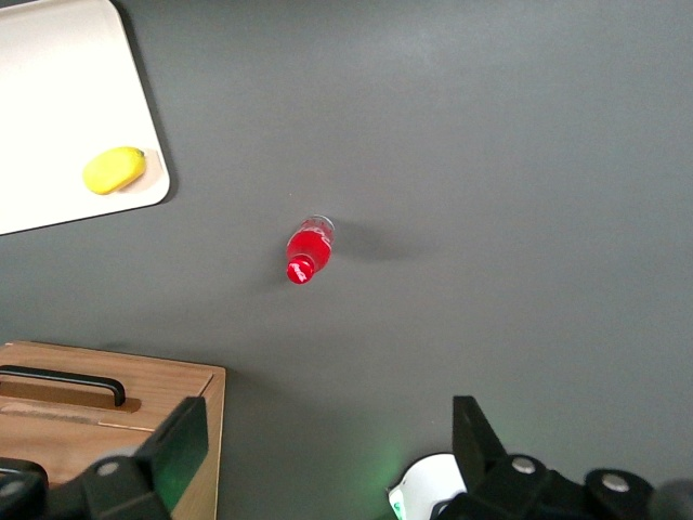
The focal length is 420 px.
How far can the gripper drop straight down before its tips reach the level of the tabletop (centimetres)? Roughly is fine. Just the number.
46
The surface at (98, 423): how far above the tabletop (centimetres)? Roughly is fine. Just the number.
16
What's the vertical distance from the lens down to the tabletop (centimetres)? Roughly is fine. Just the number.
59
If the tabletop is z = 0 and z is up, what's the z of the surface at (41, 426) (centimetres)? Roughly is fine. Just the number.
17
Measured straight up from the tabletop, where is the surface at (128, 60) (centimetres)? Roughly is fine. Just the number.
0
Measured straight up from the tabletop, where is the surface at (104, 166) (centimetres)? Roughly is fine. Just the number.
4
